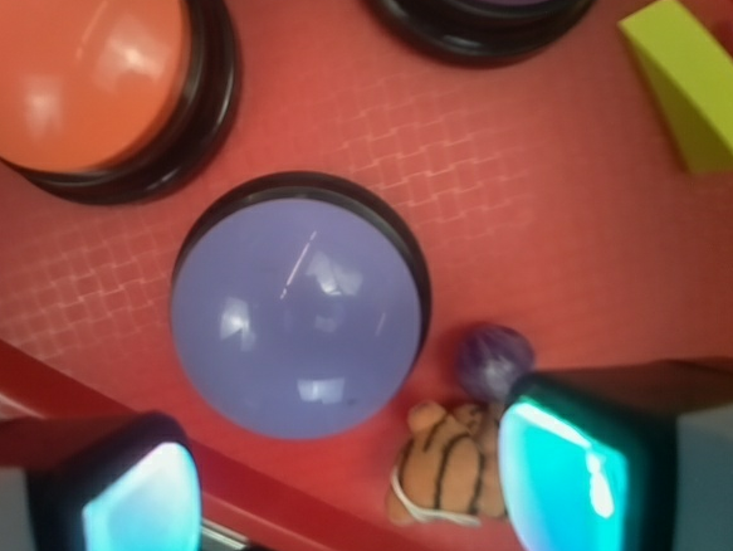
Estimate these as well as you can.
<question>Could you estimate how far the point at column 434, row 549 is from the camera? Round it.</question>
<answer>0.17 meters</answer>
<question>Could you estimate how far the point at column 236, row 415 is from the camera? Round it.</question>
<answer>0.12 meters</answer>
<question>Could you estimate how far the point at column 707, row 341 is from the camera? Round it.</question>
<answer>0.16 meters</answer>
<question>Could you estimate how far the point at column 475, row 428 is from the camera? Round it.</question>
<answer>0.14 meters</answer>
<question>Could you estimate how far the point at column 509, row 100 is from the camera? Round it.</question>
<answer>0.14 meters</answer>
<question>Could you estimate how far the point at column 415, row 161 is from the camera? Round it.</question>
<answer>0.14 meters</answer>
